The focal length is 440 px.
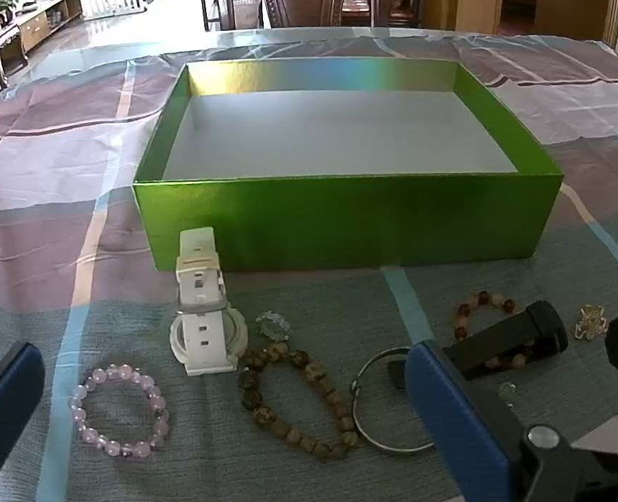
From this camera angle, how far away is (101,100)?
0.494m

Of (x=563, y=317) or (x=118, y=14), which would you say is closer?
(x=563, y=317)

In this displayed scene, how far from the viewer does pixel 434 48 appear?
0.645 meters

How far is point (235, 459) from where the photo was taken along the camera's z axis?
198 mm

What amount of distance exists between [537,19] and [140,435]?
376.6cm

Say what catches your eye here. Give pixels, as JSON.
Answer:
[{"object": "silver bangle", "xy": [388, 409]}]

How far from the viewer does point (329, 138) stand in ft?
1.343

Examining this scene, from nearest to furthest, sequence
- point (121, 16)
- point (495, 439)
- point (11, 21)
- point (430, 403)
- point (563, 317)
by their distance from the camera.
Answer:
1. point (495, 439)
2. point (430, 403)
3. point (563, 317)
4. point (11, 21)
5. point (121, 16)

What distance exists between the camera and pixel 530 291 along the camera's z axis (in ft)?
0.929

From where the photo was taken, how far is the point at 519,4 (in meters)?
3.702

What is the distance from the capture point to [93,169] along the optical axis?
0.377 metres

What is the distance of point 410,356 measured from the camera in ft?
0.374

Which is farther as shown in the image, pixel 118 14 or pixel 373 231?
pixel 118 14

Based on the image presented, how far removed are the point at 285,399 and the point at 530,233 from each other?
20.1 cm

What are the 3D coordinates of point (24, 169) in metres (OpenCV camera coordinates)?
(-0.287, -0.081, 0.377)

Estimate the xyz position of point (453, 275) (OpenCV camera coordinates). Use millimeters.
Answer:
(101, 18, 295)

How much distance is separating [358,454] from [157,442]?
0.328 ft

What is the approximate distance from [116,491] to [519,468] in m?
0.187
